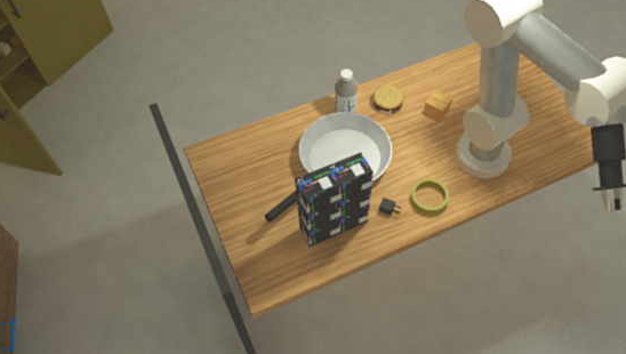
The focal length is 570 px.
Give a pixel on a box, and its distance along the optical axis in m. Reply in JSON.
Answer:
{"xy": [334, 199], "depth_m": 1.223}

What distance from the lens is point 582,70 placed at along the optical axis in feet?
3.70

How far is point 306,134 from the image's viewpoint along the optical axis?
149.5 centimetres

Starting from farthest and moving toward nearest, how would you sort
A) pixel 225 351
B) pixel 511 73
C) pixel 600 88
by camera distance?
pixel 225 351 → pixel 511 73 → pixel 600 88

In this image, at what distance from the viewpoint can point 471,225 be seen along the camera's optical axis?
2.07 meters

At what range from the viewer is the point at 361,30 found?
264.4cm

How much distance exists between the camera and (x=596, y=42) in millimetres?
2561

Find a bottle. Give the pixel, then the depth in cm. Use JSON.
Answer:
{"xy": [345, 93], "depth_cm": 147.9}

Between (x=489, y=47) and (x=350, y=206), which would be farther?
(x=350, y=206)

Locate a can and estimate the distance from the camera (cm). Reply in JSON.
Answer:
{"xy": [387, 99], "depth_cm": 155.8}

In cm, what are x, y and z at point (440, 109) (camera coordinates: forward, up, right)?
(151.0, 18.3, 34.3)

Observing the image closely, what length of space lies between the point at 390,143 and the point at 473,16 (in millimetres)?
418

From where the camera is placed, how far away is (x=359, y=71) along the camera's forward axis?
2.50m

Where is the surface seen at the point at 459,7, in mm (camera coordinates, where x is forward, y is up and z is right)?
(2715, 823, 713)

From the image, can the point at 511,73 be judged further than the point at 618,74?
Yes

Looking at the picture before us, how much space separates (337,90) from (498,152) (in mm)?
442

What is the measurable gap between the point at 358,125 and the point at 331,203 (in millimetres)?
367

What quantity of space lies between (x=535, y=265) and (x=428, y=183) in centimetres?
78.6

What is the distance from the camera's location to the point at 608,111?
111.5 cm

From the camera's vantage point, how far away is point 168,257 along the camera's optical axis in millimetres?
2034
